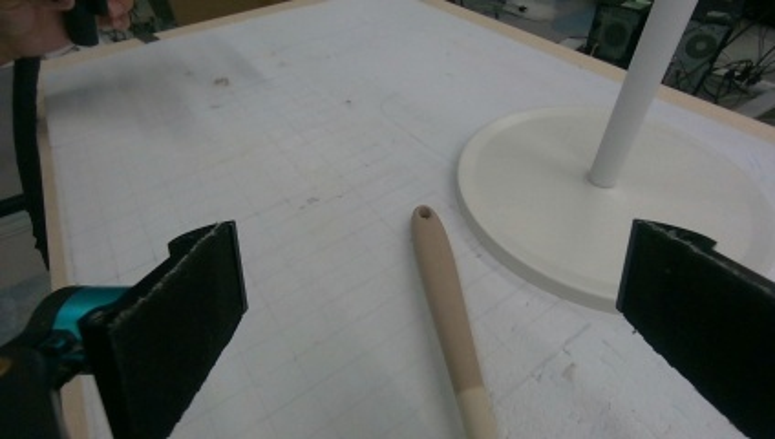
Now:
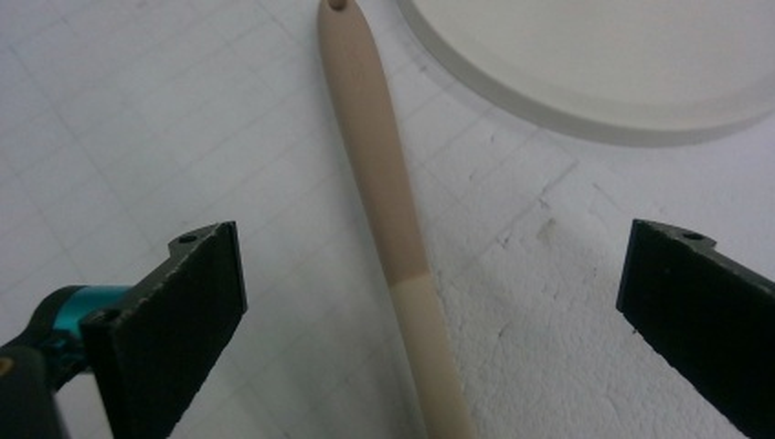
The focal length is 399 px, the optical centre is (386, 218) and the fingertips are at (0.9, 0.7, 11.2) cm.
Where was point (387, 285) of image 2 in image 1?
[454, 393]
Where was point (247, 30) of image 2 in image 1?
[365, 225]
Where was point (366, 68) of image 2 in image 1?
[442, 253]
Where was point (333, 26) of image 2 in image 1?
[421, 226]
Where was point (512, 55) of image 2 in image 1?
[538, 250]
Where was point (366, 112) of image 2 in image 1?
[441, 280]
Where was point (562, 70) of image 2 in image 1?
[572, 261]
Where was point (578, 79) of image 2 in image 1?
[584, 267]
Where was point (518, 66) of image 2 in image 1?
[542, 257]
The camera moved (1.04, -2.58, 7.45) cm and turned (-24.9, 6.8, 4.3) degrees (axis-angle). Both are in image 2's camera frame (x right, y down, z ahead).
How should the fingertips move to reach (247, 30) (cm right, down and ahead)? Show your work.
In image 1: (365, 225)
Lens distortion: small
Corrected for the turn = (365, 225) rotated by (24.9, -6.8, -4.3) degrees = (306, 44)
Disparity in x = 306 − 247 = 59 px
Pixels from centre = 306 − 386 = -80 px
Depth = (focal length × move right − pixels from centre × move ahead) ÷ disparity = (399 × 1.04 − (-80) × 7.45) ÷ 59 = (414.96 − (-596)) ÷ 59 = 1010.96 ÷ 59 = 17.1 cm
Right of the camera = (x − centre x) × depth ÷ focal length = (247 − 386) × 17.1 ÷ 399 = -6.0 cm
Down from the camera = (y − centre y) × depth ÷ focal length = (30 − 218) × 17.1 ÷ 399 = -8.1 cm
Offset = (right, down, depth) − fingertips = (-6.0, -8.1, 17.1) − (0.9, 0.7, 11.2) = (-6.9, -8.8, 5.9) cm
Between the fingers? no
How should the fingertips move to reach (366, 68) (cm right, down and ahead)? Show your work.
In image 1: (442, 253)
Lens distortion: small
Corrected for the turn = (442, 253) rotated by (24.9, -6.8, -4.3) degrees = (391, 71)
Disparity in x = 391 − 366 = 25 px
Pixels from centre = 391 − 386 = 5 px
Depth = (focal length × move right − pixels from centre × move ahead) ÷ disparity = (399 × 1.04 − 5 × 7.45) ÷ 25 = (414.96 − 37.25) ÷ 25 = 377.71 ÷ 25 = 15.1 cm
Right of the camera = (x − centre x) × depth ÷ focal length = (366 − 386) × 15.1 ÷ 399 = -0.8 cm
Down from the camera = (y − centre y) × depth ÷ focal length = (68 − 218) × 15.1 ÷ 399 = -5.7 cm
Offset = (right, down, depth) − fingertips = (-0.8, -5.7, 15.1) − (0.9, 0.7, 11.2) = (-1.7, -6.4, 3.9) cm
Between the fingers? no
